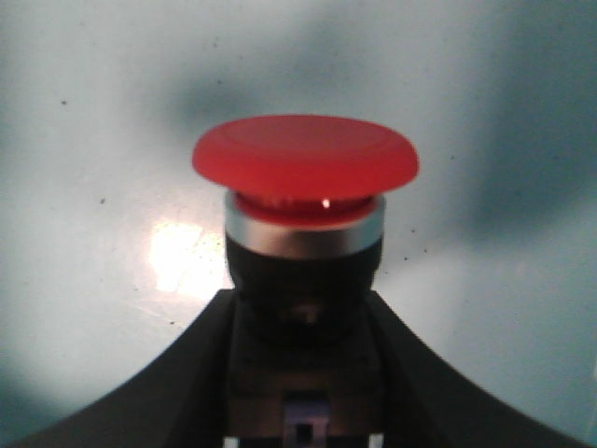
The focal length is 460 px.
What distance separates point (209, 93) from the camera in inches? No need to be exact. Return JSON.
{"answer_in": 5}

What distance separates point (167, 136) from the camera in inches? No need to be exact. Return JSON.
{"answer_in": 6}

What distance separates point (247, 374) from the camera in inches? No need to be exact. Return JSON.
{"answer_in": 3}

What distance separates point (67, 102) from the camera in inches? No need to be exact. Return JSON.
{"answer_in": 6}

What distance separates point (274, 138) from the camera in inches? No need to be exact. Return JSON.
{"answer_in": 4}

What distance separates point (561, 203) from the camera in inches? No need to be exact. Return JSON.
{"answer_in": 6}

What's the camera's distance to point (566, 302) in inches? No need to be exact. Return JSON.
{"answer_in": 6}

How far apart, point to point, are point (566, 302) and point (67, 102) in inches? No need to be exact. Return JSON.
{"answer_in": 7}

